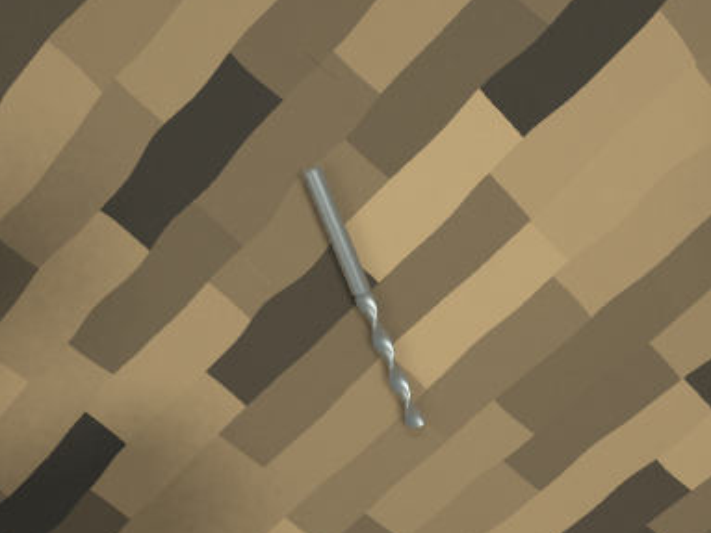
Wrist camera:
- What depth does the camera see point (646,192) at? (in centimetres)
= 20.2
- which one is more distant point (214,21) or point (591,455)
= point (591,455)
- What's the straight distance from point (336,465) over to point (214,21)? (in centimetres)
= 11.4
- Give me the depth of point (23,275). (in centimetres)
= 21.8
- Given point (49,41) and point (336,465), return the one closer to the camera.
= point (49,41)
